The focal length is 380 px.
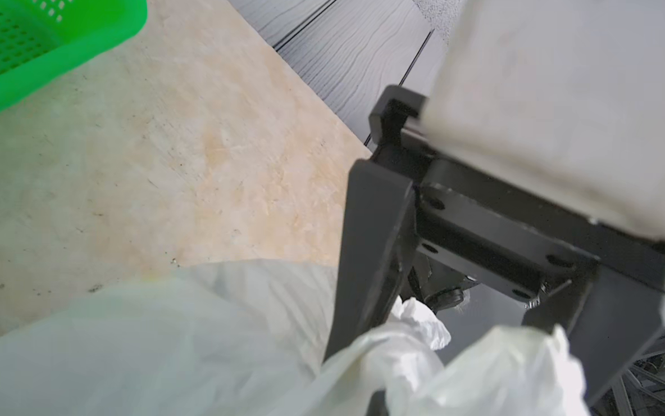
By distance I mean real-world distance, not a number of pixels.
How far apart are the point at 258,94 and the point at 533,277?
0.501 metres

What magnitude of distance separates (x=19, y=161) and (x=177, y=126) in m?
0.141

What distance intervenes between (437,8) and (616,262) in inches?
25.29

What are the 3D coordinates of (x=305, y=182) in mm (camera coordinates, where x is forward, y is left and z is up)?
(547, 34, 33)

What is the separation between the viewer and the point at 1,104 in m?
0.261

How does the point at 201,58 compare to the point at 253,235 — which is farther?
the point at 201,58

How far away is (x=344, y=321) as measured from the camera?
0.115 m

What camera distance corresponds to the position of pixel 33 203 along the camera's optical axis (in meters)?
0.328

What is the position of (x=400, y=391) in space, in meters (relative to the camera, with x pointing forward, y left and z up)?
(0.089, -0.016, -0.040)

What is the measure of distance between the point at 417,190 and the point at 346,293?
0.035m

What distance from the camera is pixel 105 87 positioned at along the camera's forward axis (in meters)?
0.409

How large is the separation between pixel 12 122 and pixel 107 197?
85 mm

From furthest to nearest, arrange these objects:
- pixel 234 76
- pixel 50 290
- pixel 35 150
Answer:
pixel 234 76, pixel 35 150, pixel 50 290

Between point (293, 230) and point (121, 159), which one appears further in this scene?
point (293, 230)

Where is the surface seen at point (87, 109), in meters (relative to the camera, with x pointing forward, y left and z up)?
(0.386, 0.224, 0.087)

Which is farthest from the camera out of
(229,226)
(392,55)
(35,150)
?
(392,55)

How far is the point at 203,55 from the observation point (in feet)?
1.700

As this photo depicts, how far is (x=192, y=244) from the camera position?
39.7 centimetres

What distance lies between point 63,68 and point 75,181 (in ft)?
0.325

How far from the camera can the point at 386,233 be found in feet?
0.347

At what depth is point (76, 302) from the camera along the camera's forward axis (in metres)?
0.314

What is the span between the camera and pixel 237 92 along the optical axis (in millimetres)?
534

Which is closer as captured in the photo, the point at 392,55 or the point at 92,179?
the point at 92,179
